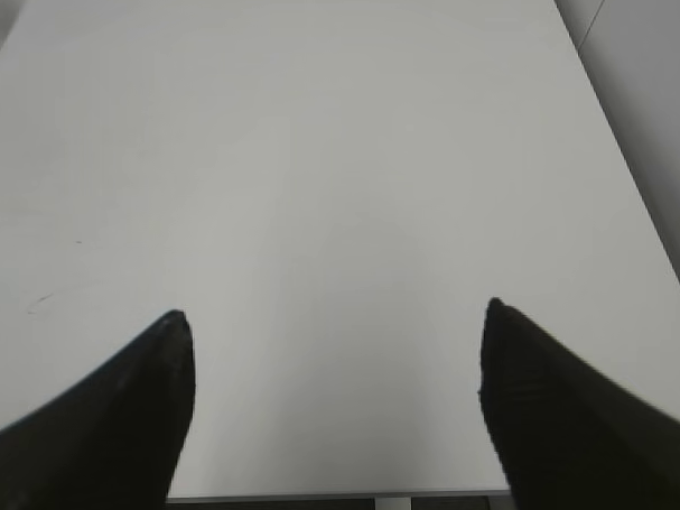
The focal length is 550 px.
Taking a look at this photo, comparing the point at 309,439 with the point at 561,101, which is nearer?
the point at 309,439

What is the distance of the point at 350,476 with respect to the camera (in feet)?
1.036

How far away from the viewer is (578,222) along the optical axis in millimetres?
426

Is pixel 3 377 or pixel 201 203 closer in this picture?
pixel 3 377

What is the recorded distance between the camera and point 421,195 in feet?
1.410

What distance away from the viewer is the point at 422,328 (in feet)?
1.207

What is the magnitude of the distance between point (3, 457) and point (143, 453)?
1.06 inches

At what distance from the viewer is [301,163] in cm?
43.9

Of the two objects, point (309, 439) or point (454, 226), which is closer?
point (309, 439)

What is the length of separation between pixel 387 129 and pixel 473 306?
17.6cm

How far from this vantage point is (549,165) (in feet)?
1.503

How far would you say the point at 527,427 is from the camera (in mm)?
99

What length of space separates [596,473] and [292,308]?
0.301 metres

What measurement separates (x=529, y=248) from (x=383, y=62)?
0.230 meters

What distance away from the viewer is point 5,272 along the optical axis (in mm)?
368

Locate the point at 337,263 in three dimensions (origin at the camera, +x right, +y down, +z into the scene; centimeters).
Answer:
(-0.2, 0.6, 39.0)

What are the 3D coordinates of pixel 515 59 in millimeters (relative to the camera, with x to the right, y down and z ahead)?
(173, -191, 533)

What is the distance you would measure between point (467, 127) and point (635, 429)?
0.430 meters

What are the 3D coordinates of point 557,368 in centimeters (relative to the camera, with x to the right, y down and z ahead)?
(3.6, 1.9, 9.2)

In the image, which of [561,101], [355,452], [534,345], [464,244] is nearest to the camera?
[534,345]

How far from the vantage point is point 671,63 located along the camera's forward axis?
0.459 metres

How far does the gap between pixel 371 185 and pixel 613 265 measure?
18.9 centimetres

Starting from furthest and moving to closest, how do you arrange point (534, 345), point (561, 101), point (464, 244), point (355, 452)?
point (561, 101)
point (464, 244)
point (355, 452)
point (534, 345)
